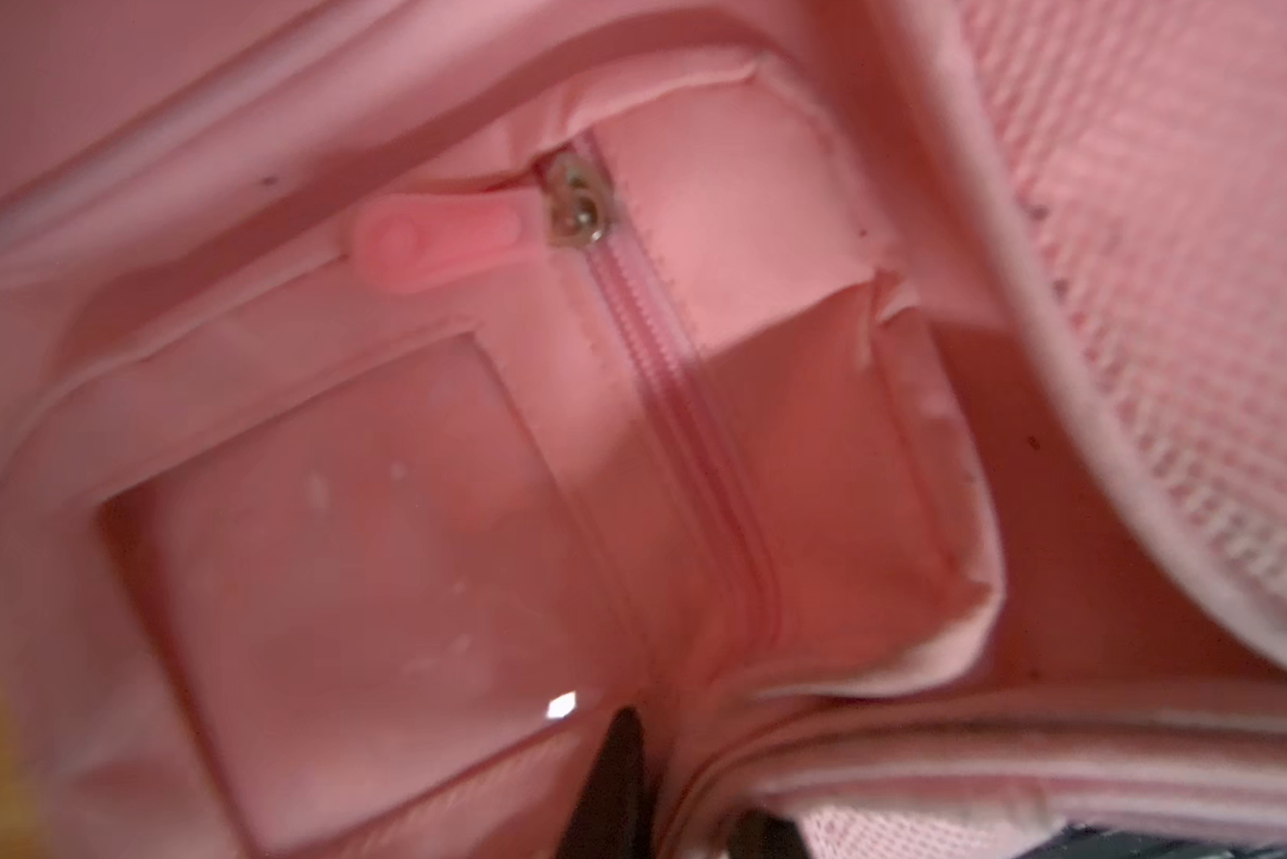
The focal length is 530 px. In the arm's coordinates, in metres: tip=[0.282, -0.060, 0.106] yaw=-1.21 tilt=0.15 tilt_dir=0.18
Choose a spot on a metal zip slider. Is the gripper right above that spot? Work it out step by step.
Metal zip slider: at (581, 208)
Spot straight below the gripper: (675, 741)
Gap right in the image ~ -0.012 m
Gap up in the image ~ 0.082 m
Image right, in the arm's axes = (cos(yaw), sin(yaw)) = (cos(-1.21), sin(-1.21)) = (0.353, -0.936)
Image up, in the arm's axes = (-sin(yaw), cos(yaw)) = (0.936, 0.353)
Move = gap right * image right + gap up * image up = -0.012 * (0.353, -0.936) + 0.082 * (0.936, 0.353) = (0.073, 0.040) m
Goal = tip + move = (0.282, -0.060) + (0.073, 0.040) = (0.355, -0.020) m
Distance to move = sqrt(0.073**2 + 0.040**2) = 0.083 m
Lined up (within 0.02 m)? 0.083 >= 0.02, so no
